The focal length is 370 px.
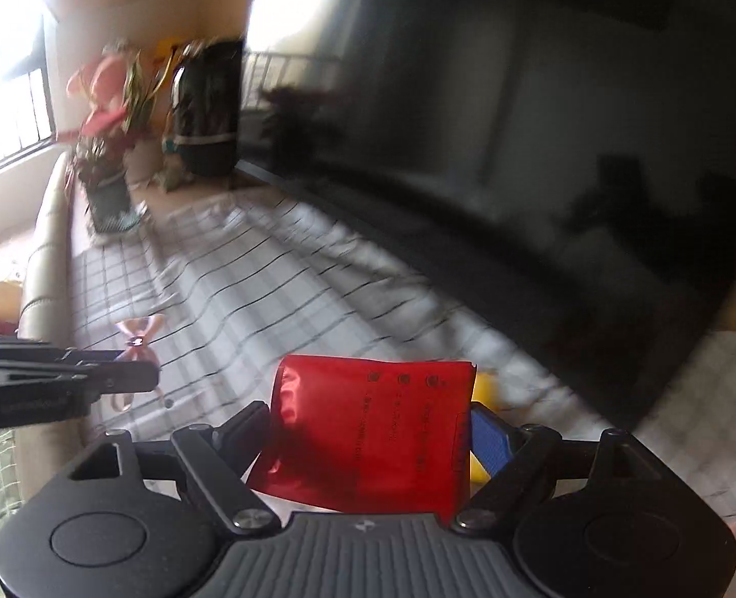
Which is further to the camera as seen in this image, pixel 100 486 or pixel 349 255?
pixel 349 255

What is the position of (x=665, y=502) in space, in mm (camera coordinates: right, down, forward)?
(56, 37, 47)

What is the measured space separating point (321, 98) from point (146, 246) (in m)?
0.402

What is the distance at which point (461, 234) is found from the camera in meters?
0.366

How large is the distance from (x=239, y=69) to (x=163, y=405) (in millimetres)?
606

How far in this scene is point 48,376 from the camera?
0.140 metres

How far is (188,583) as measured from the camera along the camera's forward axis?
0.037 meters

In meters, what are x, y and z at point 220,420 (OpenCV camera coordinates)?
(-0.155, 0.127, 0.362)

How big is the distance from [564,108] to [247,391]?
404 mm

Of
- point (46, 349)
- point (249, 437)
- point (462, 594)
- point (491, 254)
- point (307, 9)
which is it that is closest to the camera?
point (462, 594)

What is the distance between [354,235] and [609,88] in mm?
375

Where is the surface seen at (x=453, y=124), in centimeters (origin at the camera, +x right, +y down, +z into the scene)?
(8.0, -16.4, 32.3)

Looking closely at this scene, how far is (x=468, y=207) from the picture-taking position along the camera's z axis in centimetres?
34.7

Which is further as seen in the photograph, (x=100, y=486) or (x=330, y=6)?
(x=330, y=6)

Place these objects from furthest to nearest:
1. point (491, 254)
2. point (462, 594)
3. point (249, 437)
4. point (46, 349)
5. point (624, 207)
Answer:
point (491, 254), point (624, 207), point (46, 349), point (249, 437), point (462, 594)

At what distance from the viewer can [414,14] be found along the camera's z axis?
0.297m

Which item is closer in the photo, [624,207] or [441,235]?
[624,207]

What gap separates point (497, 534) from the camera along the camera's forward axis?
0.052 meters

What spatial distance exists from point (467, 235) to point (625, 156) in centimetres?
17.6

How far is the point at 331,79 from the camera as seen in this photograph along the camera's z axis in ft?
1.379

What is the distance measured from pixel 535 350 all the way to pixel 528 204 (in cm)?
13.6

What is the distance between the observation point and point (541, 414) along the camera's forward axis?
365mm

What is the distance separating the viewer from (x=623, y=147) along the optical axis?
0.214 m
